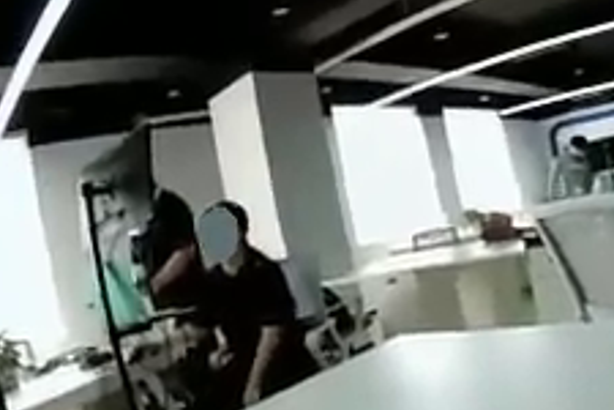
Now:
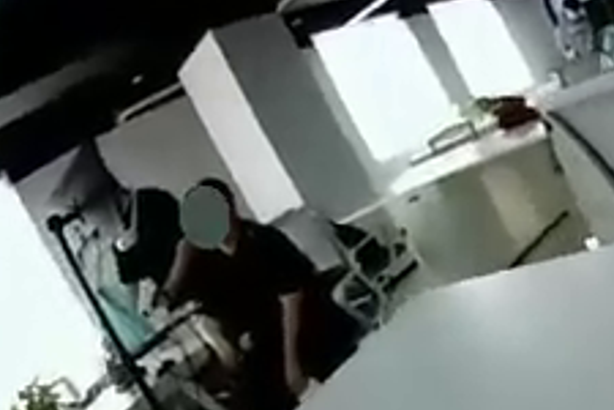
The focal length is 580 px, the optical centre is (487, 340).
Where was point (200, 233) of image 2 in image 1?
[209, 247]
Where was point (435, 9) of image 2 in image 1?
[449, 115]
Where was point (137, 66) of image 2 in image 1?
[178, 81]
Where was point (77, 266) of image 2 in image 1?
[94, 235]
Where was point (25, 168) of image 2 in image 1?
[46, 136]
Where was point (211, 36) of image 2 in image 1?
[250, 78]
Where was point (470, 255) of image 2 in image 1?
hidden
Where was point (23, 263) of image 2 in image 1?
[17, 225]
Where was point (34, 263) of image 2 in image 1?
[27, 229]
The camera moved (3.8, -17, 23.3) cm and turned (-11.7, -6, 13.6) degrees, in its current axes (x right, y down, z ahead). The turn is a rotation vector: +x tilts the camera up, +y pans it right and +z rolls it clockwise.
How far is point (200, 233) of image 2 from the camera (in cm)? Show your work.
Same point in image 1: (209, 247)
Lens distortion: too large to triangulate
Depth by eye ≈ 206.2 cm
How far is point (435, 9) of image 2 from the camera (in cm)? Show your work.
Same point in image 1: (449, 115)
Lens distortion: too large to triangulate
Depth by eye ≈ 546.9 cm
